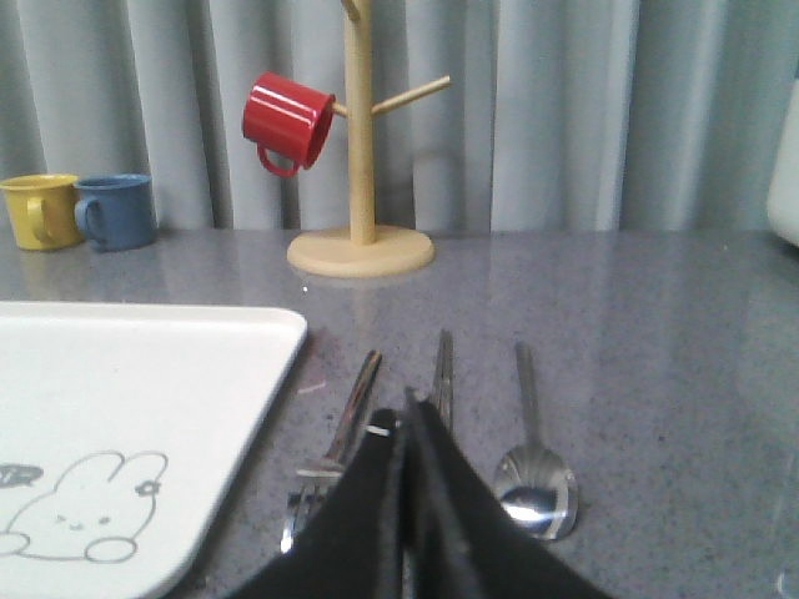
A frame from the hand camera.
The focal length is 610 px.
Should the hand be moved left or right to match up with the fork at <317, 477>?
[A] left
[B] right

A

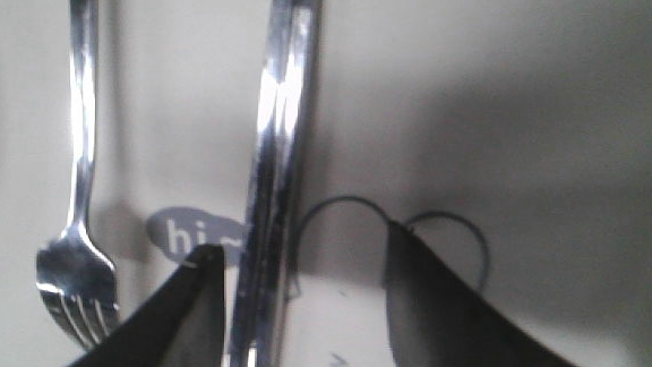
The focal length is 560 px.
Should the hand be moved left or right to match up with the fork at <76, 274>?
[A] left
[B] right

A

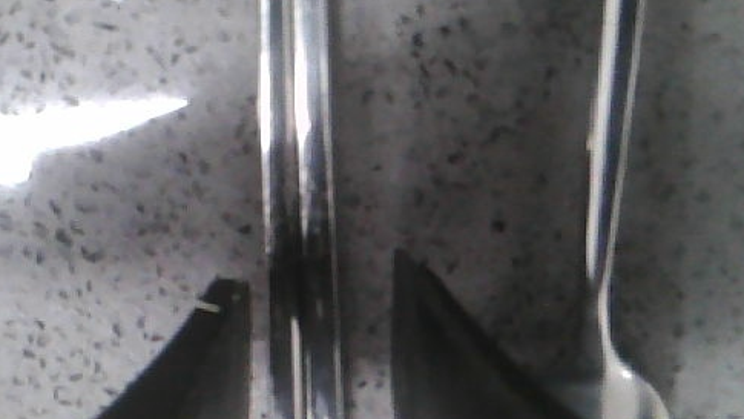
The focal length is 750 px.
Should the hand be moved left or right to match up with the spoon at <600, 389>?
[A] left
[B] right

B

